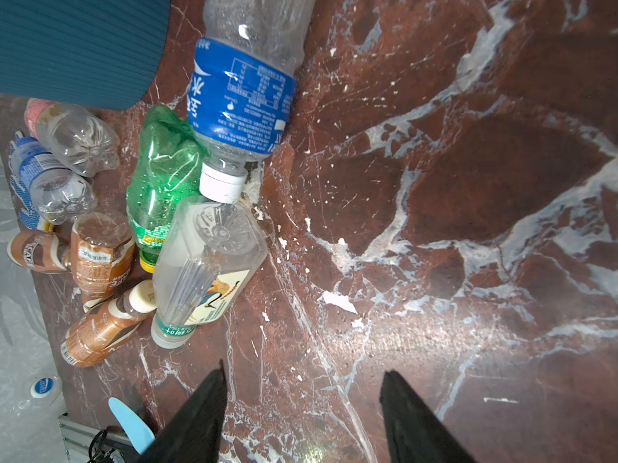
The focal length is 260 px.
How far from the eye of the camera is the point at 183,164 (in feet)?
0.605

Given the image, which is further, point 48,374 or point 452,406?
point 48,374

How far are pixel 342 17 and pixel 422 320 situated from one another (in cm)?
18.8

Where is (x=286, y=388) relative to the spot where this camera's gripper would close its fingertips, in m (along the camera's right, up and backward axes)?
(-0.016, -0.079, -0.136)

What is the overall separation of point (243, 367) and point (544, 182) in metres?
0.262

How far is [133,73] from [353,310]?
292 millimetres

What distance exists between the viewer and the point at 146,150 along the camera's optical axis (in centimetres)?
17.9

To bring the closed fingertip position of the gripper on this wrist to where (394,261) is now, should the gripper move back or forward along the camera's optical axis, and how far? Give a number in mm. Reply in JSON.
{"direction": "forward", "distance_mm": 78}

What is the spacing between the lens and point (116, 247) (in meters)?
0.282

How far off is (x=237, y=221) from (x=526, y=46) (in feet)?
0.603

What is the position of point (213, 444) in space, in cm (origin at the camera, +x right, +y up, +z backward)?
(-3.1, -6.4, -8.2)

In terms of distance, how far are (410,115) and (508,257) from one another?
9.1cm

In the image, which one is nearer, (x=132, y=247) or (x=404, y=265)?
(x=404, y=265)

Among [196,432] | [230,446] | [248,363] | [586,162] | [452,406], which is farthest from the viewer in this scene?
[230,446]

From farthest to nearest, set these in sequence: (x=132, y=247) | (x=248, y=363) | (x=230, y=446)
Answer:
(x=132, y=247) → (x=230, y=446) → (x=248, y=363)

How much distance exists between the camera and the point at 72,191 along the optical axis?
32.2cm

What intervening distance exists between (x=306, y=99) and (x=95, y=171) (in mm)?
266

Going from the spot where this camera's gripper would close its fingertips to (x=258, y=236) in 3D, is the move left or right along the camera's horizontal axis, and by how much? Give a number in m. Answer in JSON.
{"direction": "left", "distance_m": 0.035}

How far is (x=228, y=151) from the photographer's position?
164 mm

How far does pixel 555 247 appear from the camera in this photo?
0.437 feet

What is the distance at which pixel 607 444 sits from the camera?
0.132 meters

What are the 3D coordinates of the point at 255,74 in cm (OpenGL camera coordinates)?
(-3.0, 8.1, -14.4)

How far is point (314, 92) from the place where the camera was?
18.4cm

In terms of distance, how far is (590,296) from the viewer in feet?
0.425

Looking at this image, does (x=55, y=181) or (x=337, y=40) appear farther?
(x=55, y=181)

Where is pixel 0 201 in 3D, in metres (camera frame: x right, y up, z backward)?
(-0.726, 0.066, -0.588)

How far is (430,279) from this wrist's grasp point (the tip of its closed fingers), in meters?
0.107
